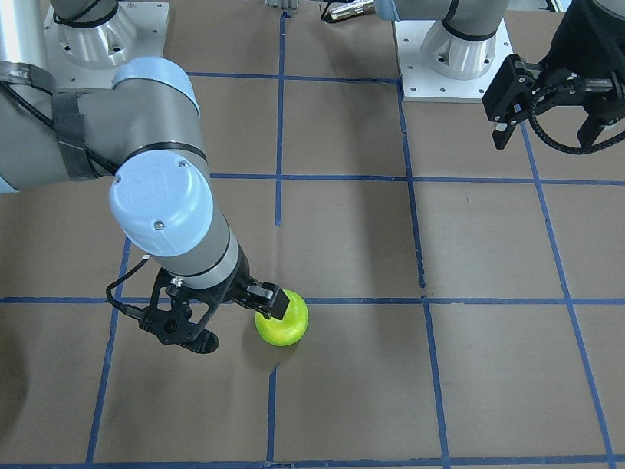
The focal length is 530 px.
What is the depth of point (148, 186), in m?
0.420
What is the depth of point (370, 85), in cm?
108.9
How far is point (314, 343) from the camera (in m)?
0.824
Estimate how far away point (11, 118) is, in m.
0.461
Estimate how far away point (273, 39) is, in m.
1.145
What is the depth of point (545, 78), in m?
0.465
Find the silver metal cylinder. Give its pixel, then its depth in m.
(356, 7), 1.181 m
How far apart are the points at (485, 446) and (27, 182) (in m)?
0.674
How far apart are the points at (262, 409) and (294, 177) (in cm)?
40.5
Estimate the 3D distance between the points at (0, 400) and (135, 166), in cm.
54.3
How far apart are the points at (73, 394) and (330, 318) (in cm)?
39.0
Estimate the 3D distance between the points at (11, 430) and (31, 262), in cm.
25.9
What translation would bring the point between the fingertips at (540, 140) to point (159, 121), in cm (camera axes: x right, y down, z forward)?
-37.0, -0.5, -8.2
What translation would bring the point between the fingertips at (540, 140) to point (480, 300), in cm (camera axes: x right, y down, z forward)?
3.3, 21.2, 31.5
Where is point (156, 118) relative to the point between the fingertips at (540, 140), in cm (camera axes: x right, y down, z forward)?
-37.3, -0.7, -8.1
